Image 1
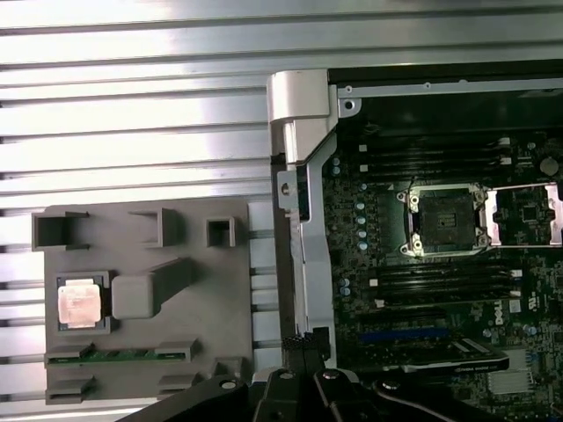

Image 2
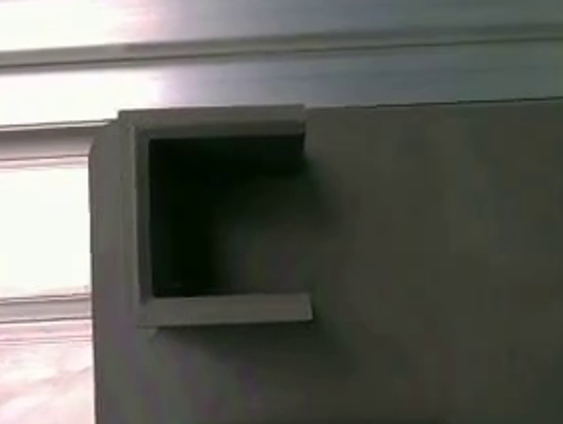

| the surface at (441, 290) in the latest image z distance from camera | 17.7 centimetres |
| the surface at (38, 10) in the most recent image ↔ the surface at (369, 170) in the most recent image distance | 8.6 centimetres |
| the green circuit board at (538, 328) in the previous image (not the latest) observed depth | 36.4 centimetres |
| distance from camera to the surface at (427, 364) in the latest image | 17.5 centimetres |
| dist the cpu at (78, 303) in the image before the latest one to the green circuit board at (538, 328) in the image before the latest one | 48.1 centimetres |
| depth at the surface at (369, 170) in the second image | 18.1 centimetres |
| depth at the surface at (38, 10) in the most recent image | 19.3 centimetres |
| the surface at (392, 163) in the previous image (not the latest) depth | 36.3 centimetres |
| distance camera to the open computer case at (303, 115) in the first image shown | 21.3 centimetres |
